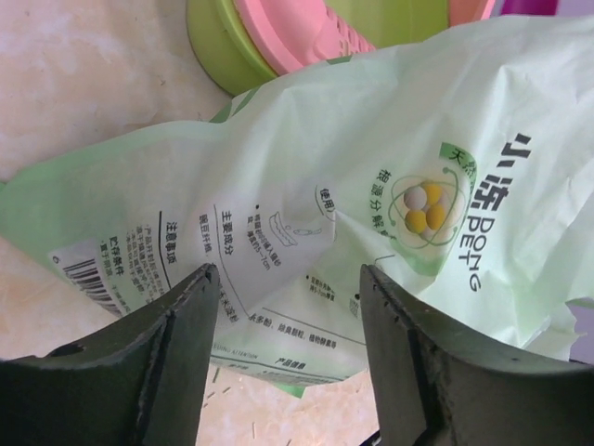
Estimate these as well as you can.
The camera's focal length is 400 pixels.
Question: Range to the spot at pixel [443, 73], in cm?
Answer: 13.9

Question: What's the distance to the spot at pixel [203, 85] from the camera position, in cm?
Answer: 30.4

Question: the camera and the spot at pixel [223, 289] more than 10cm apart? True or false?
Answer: True.

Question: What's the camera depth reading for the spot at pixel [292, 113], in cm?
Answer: 15.0

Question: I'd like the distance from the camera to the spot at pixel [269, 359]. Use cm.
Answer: 16.1

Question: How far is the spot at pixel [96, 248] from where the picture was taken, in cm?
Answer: 17.1

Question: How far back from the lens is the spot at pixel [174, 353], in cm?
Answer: 9.2

